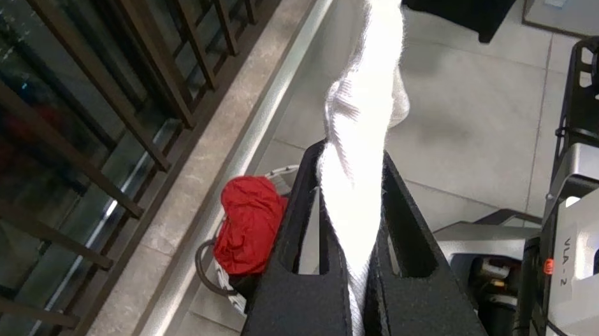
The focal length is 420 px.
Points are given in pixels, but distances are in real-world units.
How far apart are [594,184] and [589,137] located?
0.079 meters

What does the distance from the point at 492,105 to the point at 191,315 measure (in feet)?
3.835

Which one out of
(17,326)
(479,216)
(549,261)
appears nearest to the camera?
(549,261)

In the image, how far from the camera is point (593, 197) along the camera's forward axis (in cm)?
47.0

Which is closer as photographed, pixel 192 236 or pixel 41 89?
pixel 41 89

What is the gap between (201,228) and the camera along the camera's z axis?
1020 mm

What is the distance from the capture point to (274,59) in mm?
1203

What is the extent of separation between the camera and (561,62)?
1469 millimetres

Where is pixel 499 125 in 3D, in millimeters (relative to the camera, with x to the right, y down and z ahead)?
(670, -143, 1361)

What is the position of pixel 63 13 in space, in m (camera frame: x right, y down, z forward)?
(-0.364, -0.239, 0.641)

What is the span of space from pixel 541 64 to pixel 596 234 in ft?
4.058

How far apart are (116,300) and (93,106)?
0.419 metres

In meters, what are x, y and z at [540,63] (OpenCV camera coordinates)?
(0.876, -0.378, 1.471)

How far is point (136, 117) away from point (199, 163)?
0.721ft

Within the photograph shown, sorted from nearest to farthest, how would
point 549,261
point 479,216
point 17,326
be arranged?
point 549,261 → point 17,326 → point 479,216

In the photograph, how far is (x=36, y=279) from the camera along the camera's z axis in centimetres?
76.9

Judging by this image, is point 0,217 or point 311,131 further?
point 311,131

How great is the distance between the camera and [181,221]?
978 mm

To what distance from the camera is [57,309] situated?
835 mm

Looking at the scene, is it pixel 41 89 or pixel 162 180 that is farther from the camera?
pixel 162 180

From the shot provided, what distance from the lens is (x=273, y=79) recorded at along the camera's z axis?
1.201 m

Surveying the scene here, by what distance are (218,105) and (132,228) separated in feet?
1.296

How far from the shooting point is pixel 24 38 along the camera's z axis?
2.001 feet
